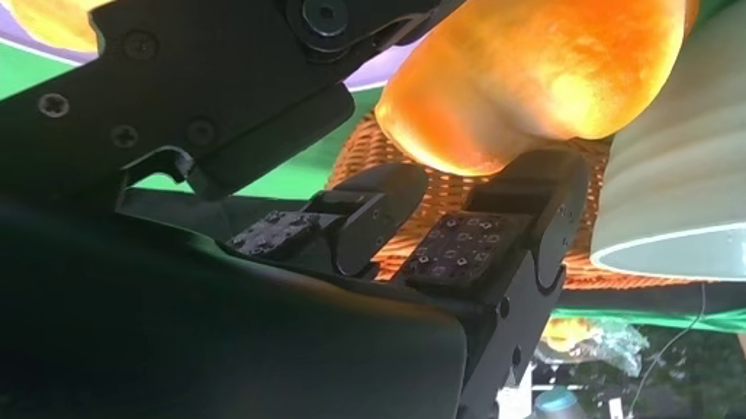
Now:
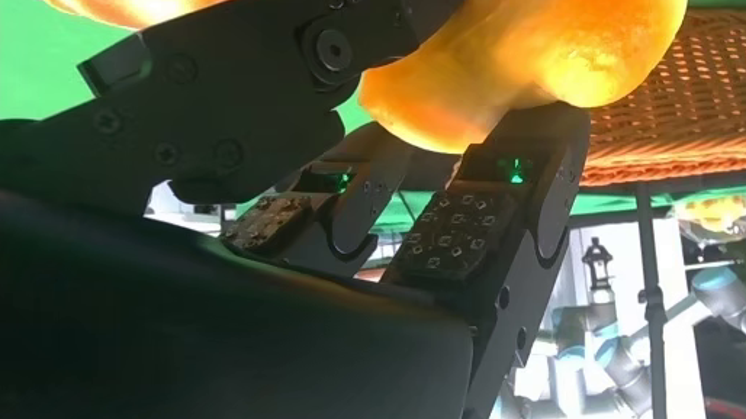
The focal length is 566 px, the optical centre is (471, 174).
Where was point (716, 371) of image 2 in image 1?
out of view
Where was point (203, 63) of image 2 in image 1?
on the gripper
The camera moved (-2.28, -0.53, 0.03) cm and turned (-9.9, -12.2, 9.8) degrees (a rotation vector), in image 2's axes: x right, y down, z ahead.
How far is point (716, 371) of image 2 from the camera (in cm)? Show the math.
In image 1: out of view, so can't triangulate
Depth ~ 473.2 cm
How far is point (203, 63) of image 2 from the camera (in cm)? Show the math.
In image 1: it moves with the camera, so can't triangulate
Depth ~ 9.2 cm
